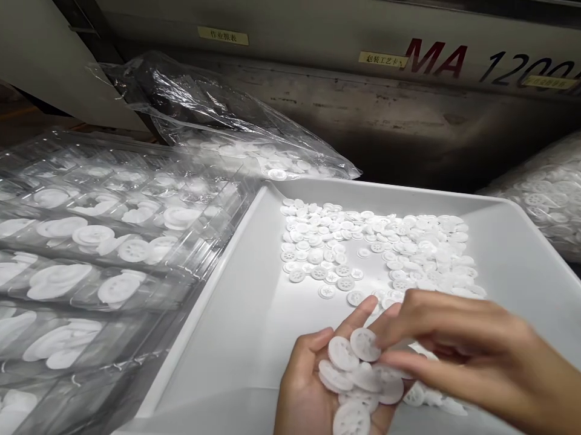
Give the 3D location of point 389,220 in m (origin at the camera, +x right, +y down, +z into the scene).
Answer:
(0.210, 0.010, 0.383)

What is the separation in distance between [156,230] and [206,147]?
206 millimetres

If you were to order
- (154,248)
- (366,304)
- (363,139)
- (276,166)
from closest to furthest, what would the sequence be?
(366,304) < (154,248) < (276,166) < (363,139)

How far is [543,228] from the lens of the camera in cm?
28.2

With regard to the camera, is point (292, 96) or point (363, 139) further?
point (363, 139)

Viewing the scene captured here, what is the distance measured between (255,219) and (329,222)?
5.76 inches

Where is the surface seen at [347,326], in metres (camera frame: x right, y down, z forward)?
(0.050, 0.128, 0.165)

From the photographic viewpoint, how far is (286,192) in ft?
1.334

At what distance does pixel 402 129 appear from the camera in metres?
0.373

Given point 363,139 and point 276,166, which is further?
point 363,139

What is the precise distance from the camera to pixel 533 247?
0.254 m

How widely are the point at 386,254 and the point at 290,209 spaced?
0.215 m

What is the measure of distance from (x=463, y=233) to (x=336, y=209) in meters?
0.264

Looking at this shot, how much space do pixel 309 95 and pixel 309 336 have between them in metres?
0.474

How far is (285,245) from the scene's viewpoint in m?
0.352

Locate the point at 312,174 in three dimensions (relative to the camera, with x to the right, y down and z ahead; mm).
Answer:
(44, -108, 362)

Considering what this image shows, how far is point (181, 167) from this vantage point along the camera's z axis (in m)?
0.321

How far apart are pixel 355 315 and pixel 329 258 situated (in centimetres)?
16.5

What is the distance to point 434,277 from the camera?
30.1 cm

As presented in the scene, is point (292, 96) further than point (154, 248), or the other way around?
point (292, 96)

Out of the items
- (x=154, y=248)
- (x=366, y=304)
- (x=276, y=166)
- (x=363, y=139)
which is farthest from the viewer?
(x=363, y=139)

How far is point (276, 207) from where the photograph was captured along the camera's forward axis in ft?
1.259

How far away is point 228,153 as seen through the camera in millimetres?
347
